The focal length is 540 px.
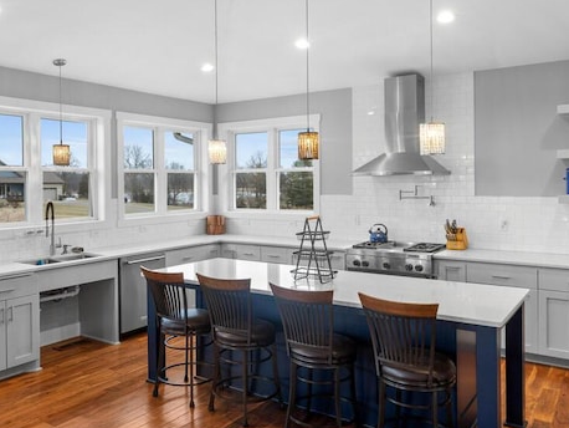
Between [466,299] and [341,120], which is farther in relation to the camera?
[341,120]

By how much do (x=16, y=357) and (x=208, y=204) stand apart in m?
3.50

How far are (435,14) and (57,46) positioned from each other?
2.99 m

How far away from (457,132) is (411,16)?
2097 mm

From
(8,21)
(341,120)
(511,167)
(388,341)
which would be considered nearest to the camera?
(388,341)

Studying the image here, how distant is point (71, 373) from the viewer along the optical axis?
14.9 feet

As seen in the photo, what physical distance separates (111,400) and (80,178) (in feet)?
9.06

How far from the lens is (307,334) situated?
3.21m

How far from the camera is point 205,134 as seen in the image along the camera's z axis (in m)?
7.35

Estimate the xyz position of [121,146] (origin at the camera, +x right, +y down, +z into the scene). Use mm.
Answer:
(-1874, -777, 6114)

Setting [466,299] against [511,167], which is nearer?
[466,299]

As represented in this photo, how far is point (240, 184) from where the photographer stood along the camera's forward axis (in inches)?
296

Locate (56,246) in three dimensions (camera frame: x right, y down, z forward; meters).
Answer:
(-2.31, 0.33, 5.39)

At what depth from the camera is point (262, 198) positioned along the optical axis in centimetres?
730

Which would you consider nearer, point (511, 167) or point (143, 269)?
point (143, 269)

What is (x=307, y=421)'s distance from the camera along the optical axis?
3.59 metres

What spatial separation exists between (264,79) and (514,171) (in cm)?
274

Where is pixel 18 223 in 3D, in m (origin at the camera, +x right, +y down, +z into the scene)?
(-2.63, 0.09, 5.25)

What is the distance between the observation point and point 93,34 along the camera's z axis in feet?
13.5

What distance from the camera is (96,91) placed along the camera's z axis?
5840 mm

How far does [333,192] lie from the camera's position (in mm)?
6555

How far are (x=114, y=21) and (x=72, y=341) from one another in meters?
3.28

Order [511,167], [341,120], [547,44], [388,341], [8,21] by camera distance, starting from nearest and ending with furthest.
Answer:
1. [388,341]
2. [8,21]
3. [547,44]
4. [511,167]
5. [341,120]
